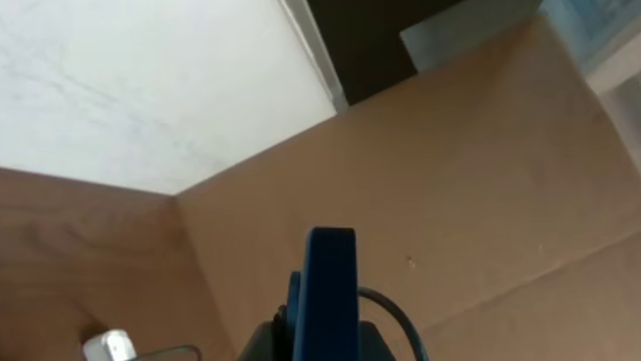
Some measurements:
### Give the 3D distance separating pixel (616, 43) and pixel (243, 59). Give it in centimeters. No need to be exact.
248

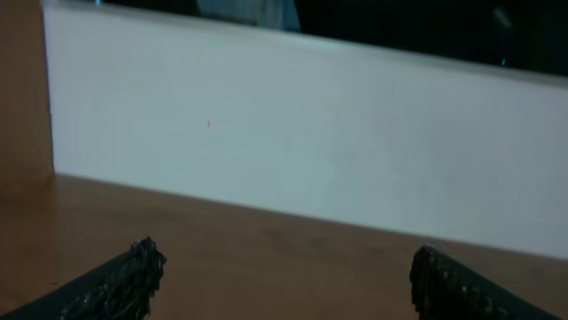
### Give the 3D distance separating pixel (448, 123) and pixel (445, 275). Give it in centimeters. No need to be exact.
59

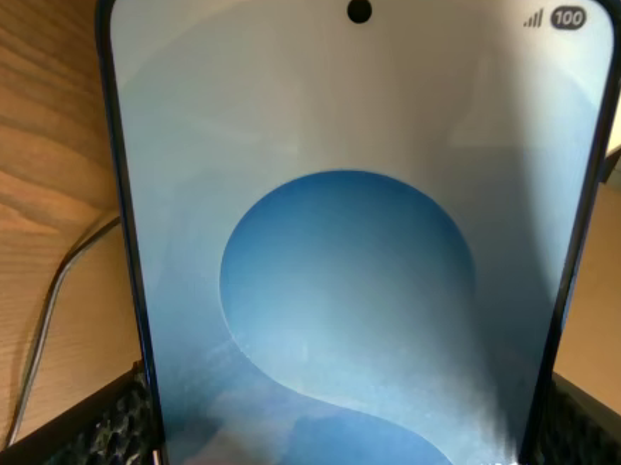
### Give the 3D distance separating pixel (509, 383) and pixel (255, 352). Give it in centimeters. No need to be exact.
5

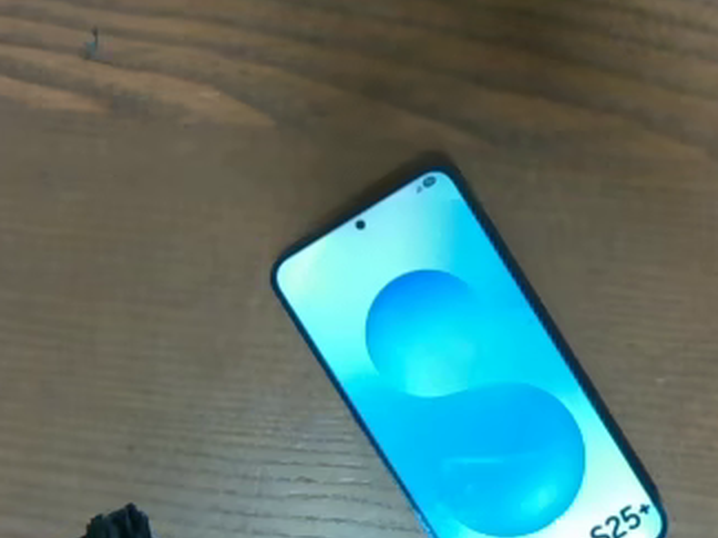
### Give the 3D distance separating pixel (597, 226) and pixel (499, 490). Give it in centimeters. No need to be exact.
10

